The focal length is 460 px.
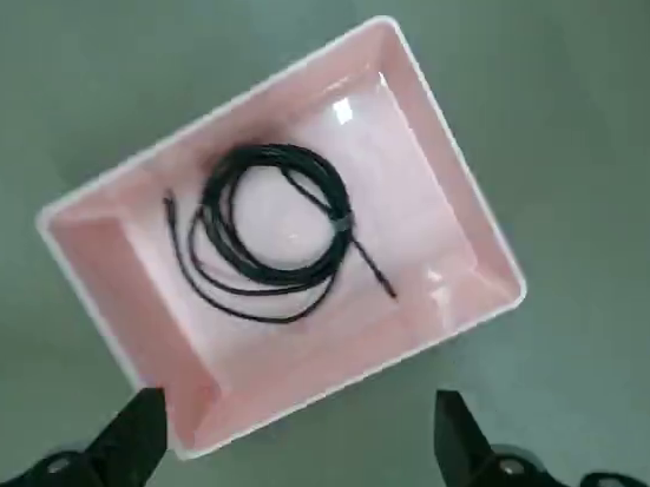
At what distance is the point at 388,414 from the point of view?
19.20 inches

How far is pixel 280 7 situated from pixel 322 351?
1.116 feet

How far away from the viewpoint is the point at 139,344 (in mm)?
395

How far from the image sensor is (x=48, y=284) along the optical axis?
49.5cm

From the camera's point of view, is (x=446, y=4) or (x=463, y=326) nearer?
(x=463, y=326)

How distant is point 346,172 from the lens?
0.454 metres

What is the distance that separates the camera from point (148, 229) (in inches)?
18.63

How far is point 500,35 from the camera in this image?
1.378 feet

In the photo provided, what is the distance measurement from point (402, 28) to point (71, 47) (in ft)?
1.067

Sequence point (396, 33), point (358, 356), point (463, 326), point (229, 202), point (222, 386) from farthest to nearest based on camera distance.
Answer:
1. point (222, 386)
2. point (229, 202)
3. point (358, 356)
4. point (463, 326)
5. point (396, 33)

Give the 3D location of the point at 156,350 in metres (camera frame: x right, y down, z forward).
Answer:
(-0.153, 0.098, 0.415)

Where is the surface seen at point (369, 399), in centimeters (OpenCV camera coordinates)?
(4.8, 16.7, 48.7)

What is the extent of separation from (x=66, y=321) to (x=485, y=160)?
1.547 feet

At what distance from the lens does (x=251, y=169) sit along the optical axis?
1.513ft

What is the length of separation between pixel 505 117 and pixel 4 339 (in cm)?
58.2

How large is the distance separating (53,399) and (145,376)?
0.219 metres

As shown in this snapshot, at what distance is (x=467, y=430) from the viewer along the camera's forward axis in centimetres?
11.1

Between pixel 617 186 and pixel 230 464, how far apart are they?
496 mm

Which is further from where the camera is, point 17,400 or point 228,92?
point 17,400

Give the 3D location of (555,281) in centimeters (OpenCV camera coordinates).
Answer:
(22.9, 3.8, 45.2)

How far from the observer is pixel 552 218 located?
0.442 metres

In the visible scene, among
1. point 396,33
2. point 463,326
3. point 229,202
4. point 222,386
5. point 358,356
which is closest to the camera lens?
point 396,33

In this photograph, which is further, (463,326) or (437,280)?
(437,280)
